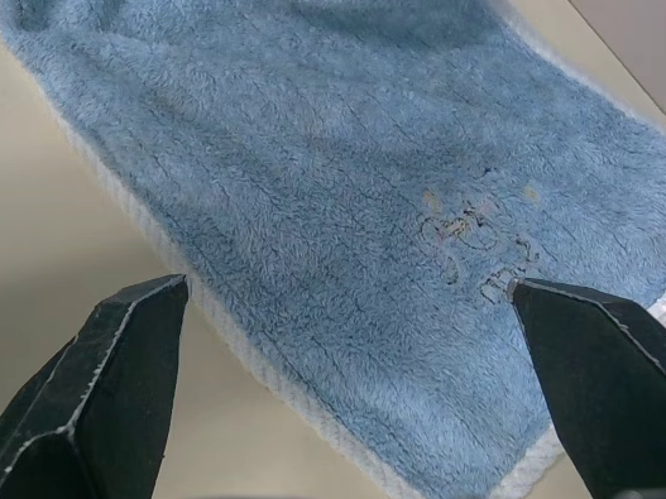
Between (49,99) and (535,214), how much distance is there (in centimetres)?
20.7

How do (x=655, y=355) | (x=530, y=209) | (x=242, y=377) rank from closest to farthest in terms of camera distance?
(x=655, y=355), (x=242, y=377), (x=530, y=209)

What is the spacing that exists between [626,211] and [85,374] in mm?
234

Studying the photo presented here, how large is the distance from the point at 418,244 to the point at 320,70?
89mm

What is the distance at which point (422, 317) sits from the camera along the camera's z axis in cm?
19.5

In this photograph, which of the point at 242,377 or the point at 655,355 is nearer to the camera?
the point at 655,355

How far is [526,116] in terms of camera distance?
0.24 metres

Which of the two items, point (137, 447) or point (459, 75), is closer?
point (137, 447)

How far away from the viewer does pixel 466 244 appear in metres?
0.21

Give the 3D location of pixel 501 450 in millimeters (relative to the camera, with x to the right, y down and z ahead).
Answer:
(59, 71, 180)

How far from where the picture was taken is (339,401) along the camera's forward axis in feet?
0.58

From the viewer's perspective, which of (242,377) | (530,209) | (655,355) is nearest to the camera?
(655,355)

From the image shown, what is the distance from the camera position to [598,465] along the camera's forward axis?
78 millimetres

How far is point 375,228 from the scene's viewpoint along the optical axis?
0.20 m

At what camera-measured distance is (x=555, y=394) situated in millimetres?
89

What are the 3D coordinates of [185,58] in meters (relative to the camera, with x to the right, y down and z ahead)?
(-0.063, -0.081, 0.208)

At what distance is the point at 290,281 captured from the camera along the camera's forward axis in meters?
0.19

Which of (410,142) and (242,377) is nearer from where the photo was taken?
(242,377)

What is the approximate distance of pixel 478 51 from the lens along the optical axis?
251 millimetres

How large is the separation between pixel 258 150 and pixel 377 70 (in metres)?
0.07

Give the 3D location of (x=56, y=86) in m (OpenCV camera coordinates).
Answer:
(-0.111, -0.066, 0.196)

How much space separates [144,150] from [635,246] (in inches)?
8.29

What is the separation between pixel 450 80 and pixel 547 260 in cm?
9.6
